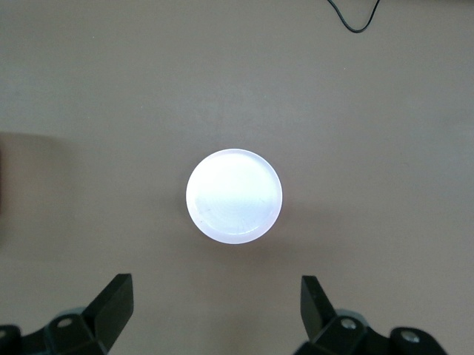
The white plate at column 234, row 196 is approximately 186 millimeters in width.
